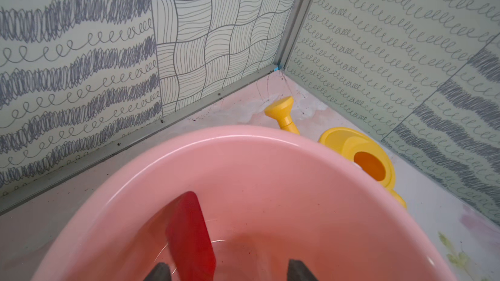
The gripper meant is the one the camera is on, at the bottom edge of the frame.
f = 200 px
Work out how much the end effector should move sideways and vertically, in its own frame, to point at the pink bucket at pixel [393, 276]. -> 10.7 cm to the right, 3.7 cm down
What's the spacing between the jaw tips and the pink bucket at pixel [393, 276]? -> 11.6 cm
